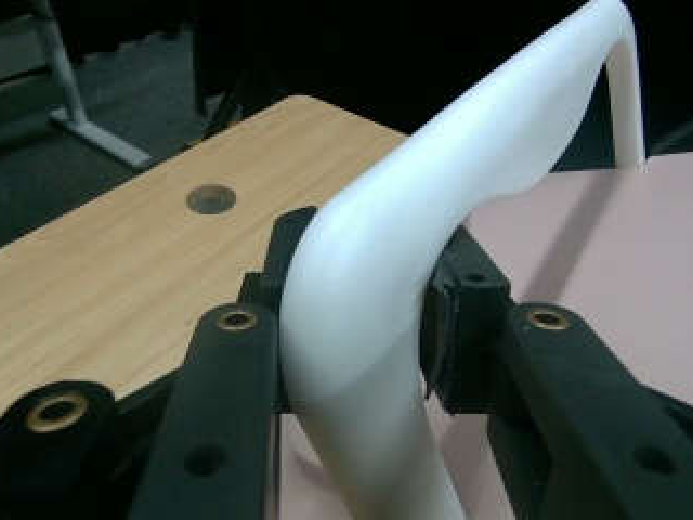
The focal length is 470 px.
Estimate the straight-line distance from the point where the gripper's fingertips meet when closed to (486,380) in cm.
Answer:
4.2

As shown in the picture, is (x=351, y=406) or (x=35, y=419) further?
(x=351, y=406)

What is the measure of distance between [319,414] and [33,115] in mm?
2108

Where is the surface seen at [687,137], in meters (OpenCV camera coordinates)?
(0.232, -0.083, 0.325)

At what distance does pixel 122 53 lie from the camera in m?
2.189

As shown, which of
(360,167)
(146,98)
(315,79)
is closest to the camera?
(360,167)

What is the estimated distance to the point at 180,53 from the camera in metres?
2.256

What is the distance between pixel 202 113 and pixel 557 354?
1496mm

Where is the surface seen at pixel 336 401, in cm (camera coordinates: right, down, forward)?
(-0.2, 2.6, 8.5)

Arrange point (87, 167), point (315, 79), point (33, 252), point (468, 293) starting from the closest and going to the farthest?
point (468, 293), point (33, 252), point (315, 79), point (87, 167)

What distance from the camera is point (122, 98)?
188.7 cm

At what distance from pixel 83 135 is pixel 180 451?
185.6 cm

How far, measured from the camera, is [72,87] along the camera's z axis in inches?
61.44

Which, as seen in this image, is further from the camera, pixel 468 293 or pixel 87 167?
pixel 87 167

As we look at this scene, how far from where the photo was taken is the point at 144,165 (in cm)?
153.8

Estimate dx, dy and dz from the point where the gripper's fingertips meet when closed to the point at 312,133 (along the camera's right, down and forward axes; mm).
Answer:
(-43, -151, 469)

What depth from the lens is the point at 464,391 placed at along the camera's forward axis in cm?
8.8

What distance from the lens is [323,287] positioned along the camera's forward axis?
0.082 metres

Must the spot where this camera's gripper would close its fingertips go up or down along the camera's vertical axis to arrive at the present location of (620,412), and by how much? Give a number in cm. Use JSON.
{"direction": "down", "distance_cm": 2.4}

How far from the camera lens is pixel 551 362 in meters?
0.069

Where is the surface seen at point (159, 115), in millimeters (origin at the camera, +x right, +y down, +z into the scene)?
(-738, -567, 1822)

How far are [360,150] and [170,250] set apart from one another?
25.6 cm

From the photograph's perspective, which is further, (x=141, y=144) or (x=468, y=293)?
(x=141, y=144)

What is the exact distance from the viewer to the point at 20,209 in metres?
1.374

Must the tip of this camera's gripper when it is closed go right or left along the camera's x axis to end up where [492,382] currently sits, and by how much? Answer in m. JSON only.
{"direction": "right", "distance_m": 0.025}

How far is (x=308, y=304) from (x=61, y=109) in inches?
80.62
